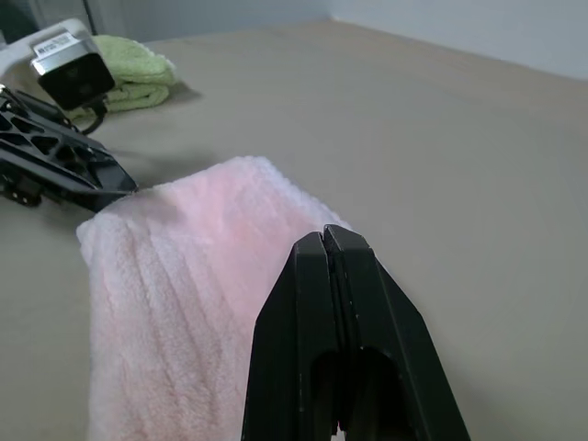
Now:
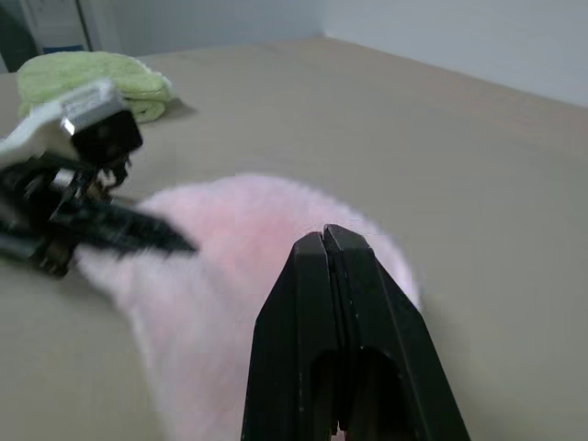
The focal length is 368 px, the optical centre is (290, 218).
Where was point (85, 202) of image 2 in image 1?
moved
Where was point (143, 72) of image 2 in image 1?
[147, 55]
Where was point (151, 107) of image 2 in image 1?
[154, 90]
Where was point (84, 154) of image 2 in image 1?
moved
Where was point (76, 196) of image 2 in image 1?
moved
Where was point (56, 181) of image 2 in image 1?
moved
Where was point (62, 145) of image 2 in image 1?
moved
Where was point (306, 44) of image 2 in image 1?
[314, 28]
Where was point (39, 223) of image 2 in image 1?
moved
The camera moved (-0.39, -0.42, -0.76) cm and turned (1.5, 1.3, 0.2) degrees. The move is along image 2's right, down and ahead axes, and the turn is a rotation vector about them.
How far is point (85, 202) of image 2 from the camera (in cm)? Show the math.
In image 1: it moved, so can't triangulate
Depth: about 20.9 cm
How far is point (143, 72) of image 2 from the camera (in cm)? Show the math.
In image 1: (147, 55)
Lens distortion: small
With the camera's turn undone = (147, 55) rotated by (-1.5, -1.3, -0.2) degrees = (138, 65)
Parallax in y = 65 - 72 = -7 px, too small to triangulate
Depth: about 45.2 cm
